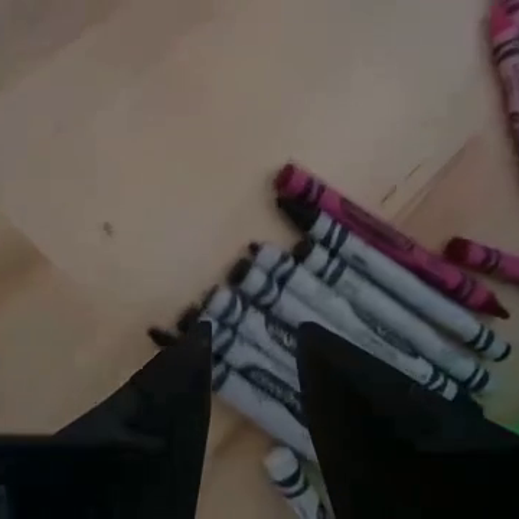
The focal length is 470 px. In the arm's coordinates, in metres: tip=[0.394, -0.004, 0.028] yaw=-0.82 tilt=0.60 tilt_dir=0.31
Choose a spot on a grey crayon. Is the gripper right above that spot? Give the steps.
Grey crayon: pixel (374, 303)
Going straight down, the gripper lands at: (230, 346)
Error right in the image ≈ 0.045 m
Error up in the image ≈ 0.013 m
Image right, in the arm's axes = (cos(yaw), sin(yaw)) = (cos(-0.82), sin(-0.82)) = (0.682, -0.731)
Image up, in the arm's axes = (-sin(yaw), cos(yaw)) = (0.731, 0.682)
Move = error right * image right + error up * image up = 0.045 * (0.682, -0.731) + 0.013 * (0.731, 0.682) = (0.040, -0.024) m
Goal = tip + move = (0.394, -0.004) + (0.040, -0.024) = (0.434, -0.028) m
Distance to move = sqrt(0.040^2 + (-0.024)^2) = 0.047 m
Lined up (within 0.02 m)? 0.047 >= 0.02, so no
